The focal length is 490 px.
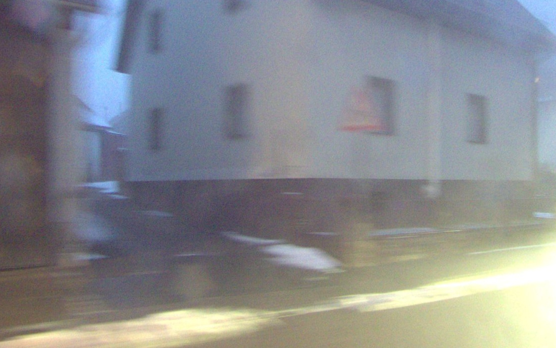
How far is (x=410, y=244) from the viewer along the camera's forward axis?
943cm

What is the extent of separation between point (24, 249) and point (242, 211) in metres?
5.05

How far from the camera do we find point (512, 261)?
8.70m

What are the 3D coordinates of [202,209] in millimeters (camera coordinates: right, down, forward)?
(-1956, 891, 12725)

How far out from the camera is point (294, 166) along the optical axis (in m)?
9.88

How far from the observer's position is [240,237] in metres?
10.2

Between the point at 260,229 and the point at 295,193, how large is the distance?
57.8 inches

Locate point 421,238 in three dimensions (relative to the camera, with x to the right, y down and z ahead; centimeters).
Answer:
(275, 120, 968)

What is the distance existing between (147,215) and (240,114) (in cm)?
326

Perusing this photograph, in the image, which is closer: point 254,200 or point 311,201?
point 311,201

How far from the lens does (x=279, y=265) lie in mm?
7915

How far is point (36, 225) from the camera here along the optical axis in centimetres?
736

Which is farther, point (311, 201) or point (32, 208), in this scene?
point (311, 201)

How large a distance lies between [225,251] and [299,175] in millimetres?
2207

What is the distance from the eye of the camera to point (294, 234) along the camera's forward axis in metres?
9.45

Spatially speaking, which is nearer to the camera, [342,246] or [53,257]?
[53,257]

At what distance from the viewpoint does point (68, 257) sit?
24.5 feet

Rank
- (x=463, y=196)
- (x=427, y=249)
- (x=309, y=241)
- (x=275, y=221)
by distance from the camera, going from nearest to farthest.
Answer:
(x=309, y=241)
(x=427, y=249)
(x=275, y=221)
(x=463, y=196)

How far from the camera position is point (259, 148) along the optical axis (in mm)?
10782

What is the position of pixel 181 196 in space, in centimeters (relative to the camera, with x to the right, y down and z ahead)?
(-269, 61, 1367)

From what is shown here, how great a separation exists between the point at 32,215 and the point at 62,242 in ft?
2.08

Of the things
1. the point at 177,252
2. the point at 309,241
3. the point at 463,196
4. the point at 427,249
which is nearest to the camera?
the point at 177,252

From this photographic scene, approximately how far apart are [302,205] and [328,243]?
1.18 meters
